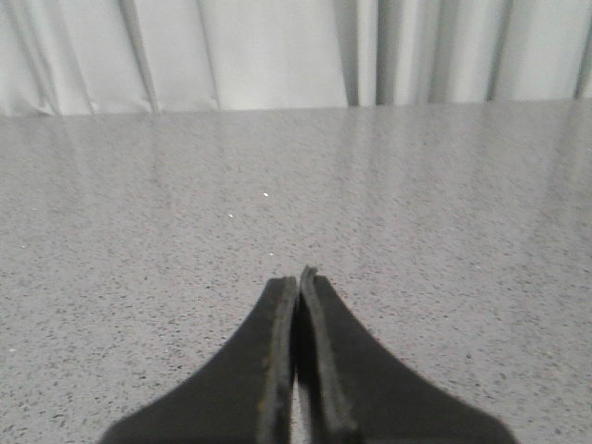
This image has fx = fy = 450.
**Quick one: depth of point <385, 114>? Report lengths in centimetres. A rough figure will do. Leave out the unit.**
64

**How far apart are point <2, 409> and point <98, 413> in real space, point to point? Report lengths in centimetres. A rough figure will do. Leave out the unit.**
5

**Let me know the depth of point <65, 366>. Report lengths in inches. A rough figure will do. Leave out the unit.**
10

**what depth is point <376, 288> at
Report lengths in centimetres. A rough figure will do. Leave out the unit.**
31

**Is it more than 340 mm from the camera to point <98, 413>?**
No.

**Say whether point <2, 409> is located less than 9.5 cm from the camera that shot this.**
No.

